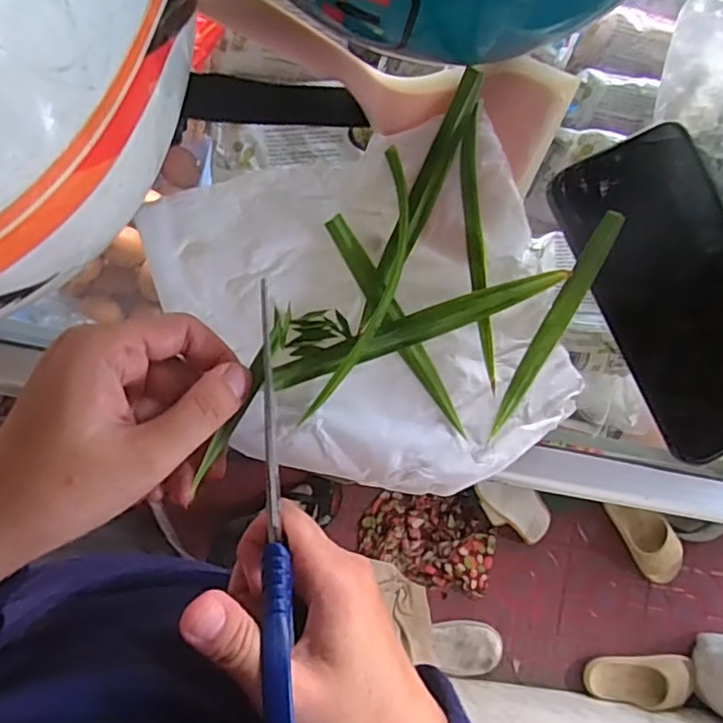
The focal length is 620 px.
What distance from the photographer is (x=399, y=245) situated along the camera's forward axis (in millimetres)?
306

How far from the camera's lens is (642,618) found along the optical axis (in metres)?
1.359

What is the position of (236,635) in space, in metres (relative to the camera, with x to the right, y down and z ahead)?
(-0.046, 0.101, 0.229)

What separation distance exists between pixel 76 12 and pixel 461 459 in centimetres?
24.1

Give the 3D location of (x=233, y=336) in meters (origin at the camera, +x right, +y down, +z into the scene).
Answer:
(-0.061, -0.012, 0.294)

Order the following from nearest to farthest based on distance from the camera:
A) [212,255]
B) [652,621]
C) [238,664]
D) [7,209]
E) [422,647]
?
[7,209], [238,664], [212,255], [422,647], [652,621]

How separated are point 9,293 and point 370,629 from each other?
18.2 cm

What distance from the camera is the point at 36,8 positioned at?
131 mm

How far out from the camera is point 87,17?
0.142 metres

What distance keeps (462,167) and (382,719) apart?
0.806ft

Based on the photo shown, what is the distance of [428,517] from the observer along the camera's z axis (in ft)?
4.190

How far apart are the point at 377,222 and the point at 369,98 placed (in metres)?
0.063

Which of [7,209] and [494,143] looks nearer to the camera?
[7,209]

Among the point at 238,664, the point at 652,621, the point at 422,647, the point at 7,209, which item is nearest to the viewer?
the point at 7,209

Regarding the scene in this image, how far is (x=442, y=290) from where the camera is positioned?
30.8 centimetres

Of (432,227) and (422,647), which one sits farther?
(422,647)

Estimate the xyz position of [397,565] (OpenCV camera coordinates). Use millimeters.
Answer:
(73, 412, 1253)

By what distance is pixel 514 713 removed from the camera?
1.134m

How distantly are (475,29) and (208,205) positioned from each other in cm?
14.4

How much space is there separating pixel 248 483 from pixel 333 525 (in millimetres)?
186

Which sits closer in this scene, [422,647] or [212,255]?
[212,255]

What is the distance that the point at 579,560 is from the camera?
1.322 m

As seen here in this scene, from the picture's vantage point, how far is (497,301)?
29.7 centimetres
